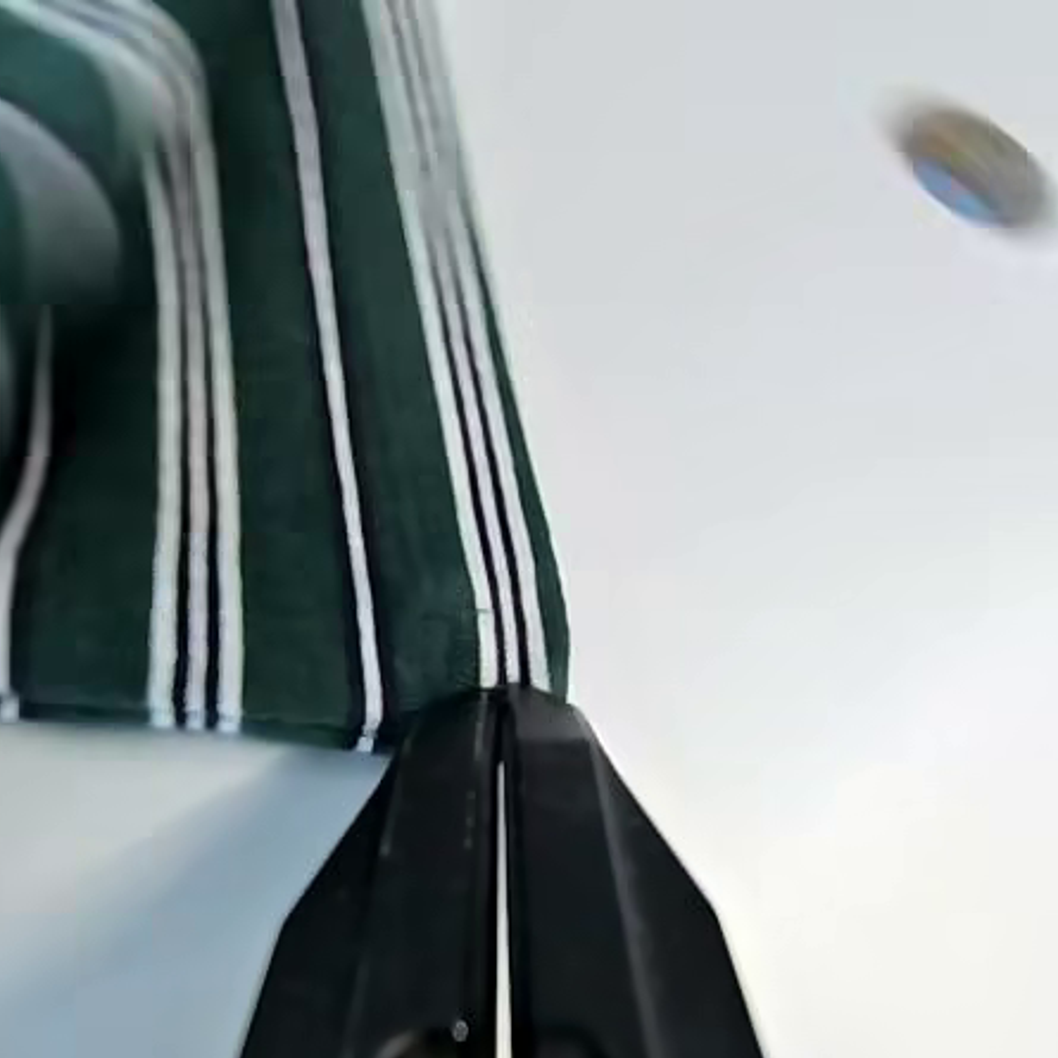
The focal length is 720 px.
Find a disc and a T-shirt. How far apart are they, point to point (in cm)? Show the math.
Disc: pixel (975, 167), depth ≈ 22.2 cm
T-shirt: pixel (250, 429), depth ≈ 11.2 cm
Gap across the image ≈ 21.2 cm
Depth gap = 22.2 - 11.2 = 11.0 cm
Straight-line distance = sqrt(gap across the image^2 + depth gap^2) = sqrt(21.2^2 + 11.0^2) = 23.9 cm
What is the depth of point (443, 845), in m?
0.067
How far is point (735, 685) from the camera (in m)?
0.127
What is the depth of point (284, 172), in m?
0.134
